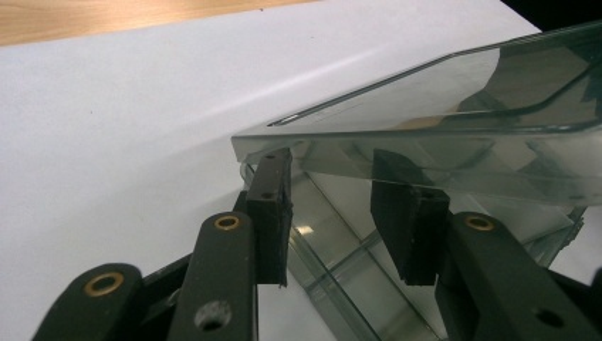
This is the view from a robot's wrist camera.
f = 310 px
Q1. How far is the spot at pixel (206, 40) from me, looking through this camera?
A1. Around 251 millimeters.

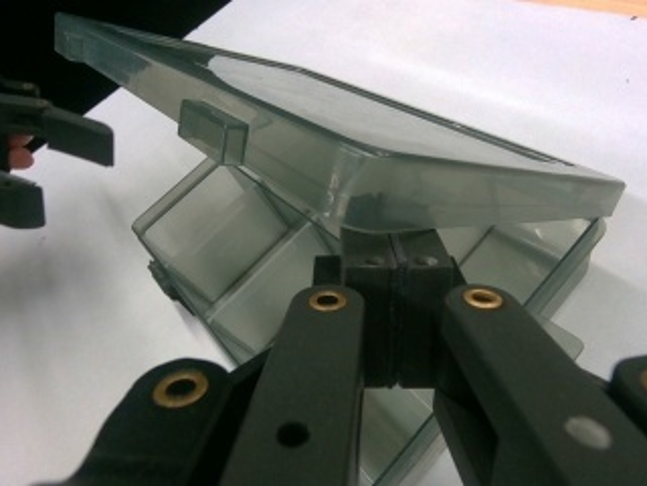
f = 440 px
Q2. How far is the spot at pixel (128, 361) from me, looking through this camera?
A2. Around 253 millimeters.

